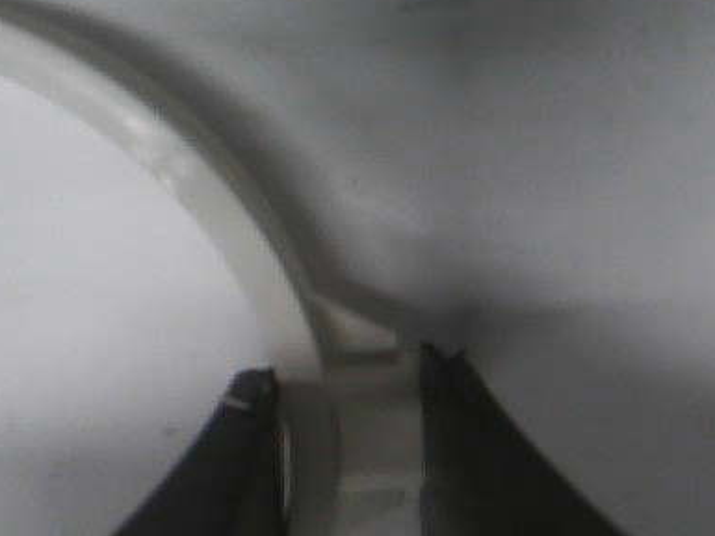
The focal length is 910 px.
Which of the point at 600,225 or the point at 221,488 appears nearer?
the point at 221,488

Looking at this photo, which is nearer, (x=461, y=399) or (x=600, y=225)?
(x=461, y=399)

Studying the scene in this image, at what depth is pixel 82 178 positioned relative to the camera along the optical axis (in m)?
0.13

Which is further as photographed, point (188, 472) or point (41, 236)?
point (41, 236)

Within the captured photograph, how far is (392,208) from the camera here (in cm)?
13.3

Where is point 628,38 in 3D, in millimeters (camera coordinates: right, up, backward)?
(38, 33, -129)

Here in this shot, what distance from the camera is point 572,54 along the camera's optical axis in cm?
12.9

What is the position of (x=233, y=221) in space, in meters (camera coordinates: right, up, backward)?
(-0.016, 0.006, -0.114)

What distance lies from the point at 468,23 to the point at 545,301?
0.04 meters

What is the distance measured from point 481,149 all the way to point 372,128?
0.053 feet

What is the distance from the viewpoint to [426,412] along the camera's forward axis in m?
0.11

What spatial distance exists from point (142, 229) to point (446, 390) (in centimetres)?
5.3

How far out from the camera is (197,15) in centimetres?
12.6

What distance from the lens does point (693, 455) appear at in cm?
14.3

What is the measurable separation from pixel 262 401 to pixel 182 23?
56 millimetres

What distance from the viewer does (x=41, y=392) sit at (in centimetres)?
13.7

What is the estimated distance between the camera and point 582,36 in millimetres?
128

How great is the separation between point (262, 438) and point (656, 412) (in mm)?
71

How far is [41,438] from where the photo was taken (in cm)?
13.9

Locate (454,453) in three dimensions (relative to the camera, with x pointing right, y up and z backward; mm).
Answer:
(10, -19, -96)

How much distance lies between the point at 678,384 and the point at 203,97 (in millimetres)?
82
